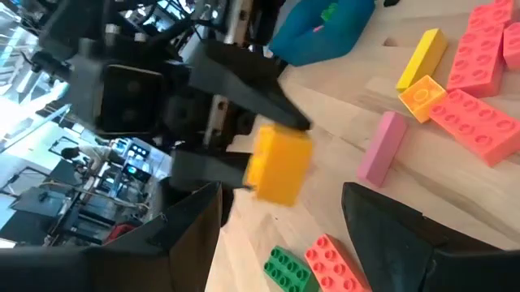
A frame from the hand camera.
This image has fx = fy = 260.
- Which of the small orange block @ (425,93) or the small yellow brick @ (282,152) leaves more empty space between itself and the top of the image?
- the small yellow brick
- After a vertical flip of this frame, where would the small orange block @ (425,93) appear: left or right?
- right
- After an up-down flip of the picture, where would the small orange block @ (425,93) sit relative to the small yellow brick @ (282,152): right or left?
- right
